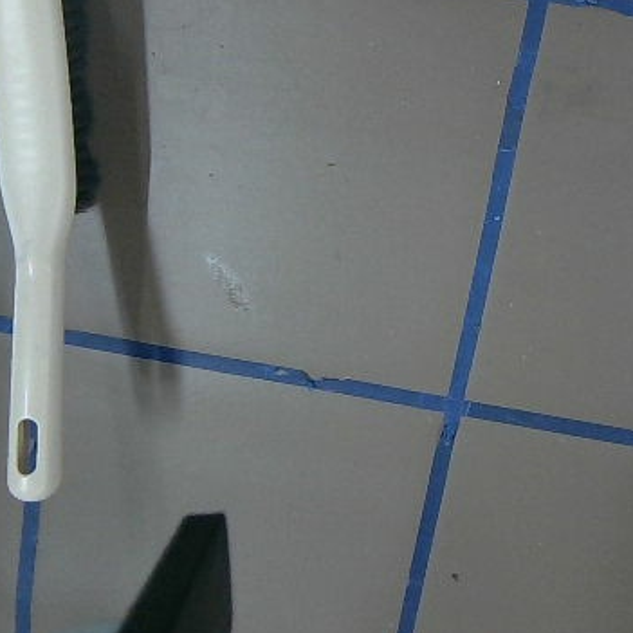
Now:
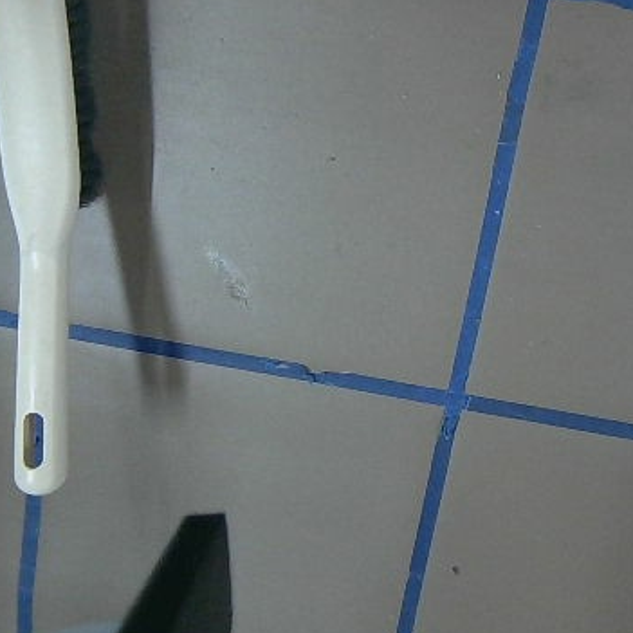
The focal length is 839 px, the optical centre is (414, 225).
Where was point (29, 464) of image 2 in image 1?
[23, 470]
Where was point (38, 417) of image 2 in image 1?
[32, 423]
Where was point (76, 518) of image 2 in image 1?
[73, 525]
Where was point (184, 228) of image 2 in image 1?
[182, 233]
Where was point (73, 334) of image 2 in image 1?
[68, 340]
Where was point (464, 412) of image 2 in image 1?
[463, 417]
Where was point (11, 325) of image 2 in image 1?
[8, 330]
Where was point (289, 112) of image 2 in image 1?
[288, 118]
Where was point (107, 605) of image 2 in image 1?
[104, 612]
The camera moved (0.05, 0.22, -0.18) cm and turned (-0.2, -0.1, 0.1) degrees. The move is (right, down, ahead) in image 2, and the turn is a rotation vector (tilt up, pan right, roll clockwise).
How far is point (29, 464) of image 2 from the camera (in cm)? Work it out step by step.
Same point in image 1: (23, 470)
Lens distortion: small
With the camera's turn undone = (23, 470) rotated by (0.2, 0.1, -0.1) degrees = (26, 467)
Shift in x = 26 − 29 = -3 px, too small to triangulate
Estimated depth ≈ 44.0 cm
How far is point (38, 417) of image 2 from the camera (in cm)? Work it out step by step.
Same point in image 1: (32, 423)
Lens distortion: small
With the camera's turn undone = (32, 423) rotated by (0.2, 0.1, -0.1) degrees = (34, 420)
Shift in x = 34 − 38 = -4 px, too small to triangulate
Estimated depth ≈ 44.4 cm
